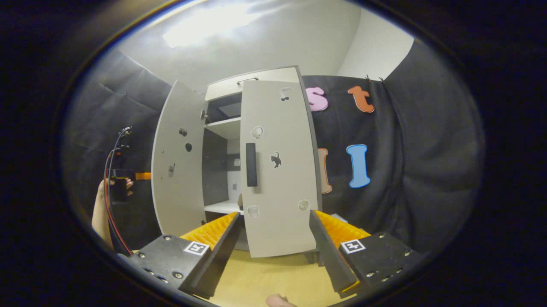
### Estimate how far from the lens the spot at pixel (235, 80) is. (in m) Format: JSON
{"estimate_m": 0.619}

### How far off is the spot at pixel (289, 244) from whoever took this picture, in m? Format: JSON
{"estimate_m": 0.364}

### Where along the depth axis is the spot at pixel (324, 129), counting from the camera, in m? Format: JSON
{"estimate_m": 0.845}

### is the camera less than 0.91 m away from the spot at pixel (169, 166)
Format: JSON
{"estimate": true}

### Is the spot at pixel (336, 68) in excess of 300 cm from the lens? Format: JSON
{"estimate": false}

